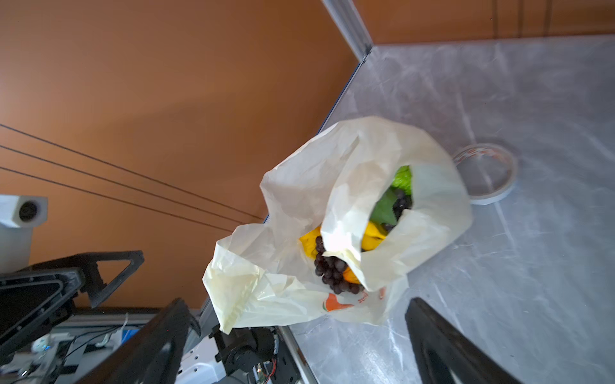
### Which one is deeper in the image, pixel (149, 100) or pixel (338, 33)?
pixel (338, 33)

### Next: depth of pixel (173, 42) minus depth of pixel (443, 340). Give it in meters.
0.376

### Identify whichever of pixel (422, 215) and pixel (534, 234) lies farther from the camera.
pixel (534, 234)

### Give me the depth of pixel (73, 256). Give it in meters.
0.252

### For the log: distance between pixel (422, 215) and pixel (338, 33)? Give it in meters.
0.606

